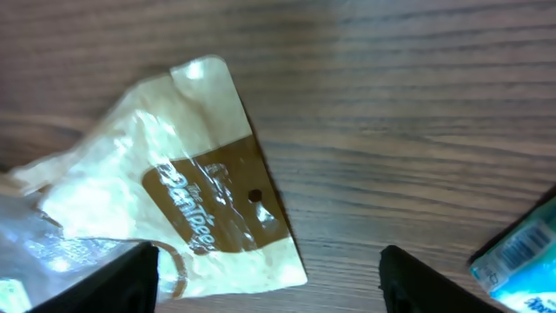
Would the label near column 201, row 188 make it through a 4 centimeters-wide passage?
No.
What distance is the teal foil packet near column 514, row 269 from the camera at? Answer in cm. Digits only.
15.5
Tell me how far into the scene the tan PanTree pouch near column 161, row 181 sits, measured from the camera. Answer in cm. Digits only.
15.1
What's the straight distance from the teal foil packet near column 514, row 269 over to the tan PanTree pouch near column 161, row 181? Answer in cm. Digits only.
20.0
